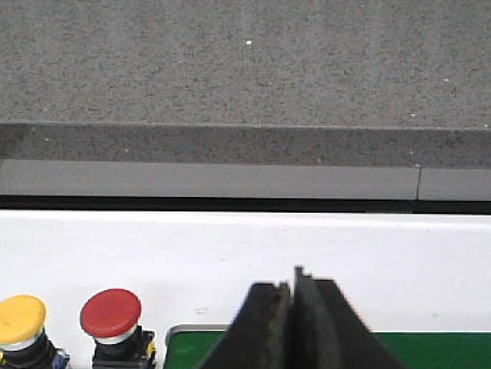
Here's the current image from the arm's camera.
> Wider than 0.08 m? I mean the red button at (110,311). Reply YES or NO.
NO.
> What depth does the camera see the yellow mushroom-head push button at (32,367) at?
0.428 m.
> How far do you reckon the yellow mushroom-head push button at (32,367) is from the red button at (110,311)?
0.068 m.
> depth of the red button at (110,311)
0.416 m.
